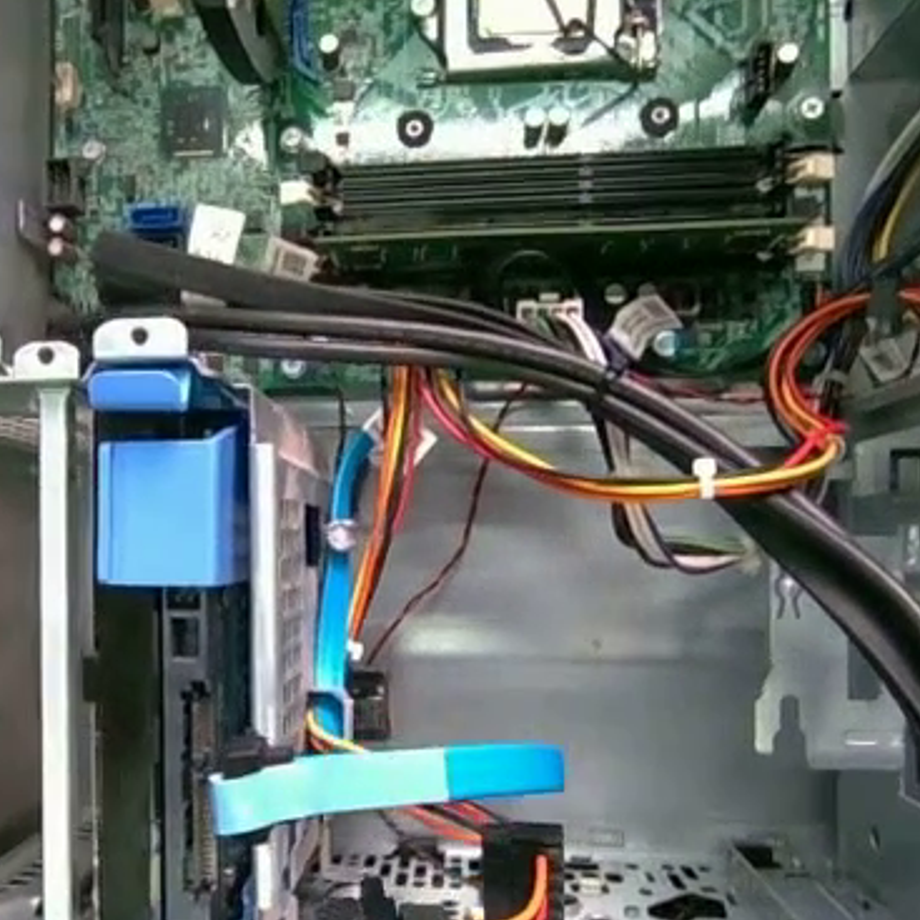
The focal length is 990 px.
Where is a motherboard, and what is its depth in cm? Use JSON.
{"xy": [510, 124], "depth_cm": 30.6}
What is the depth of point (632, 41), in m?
0.298
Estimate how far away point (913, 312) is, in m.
0.266
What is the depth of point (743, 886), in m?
0.284
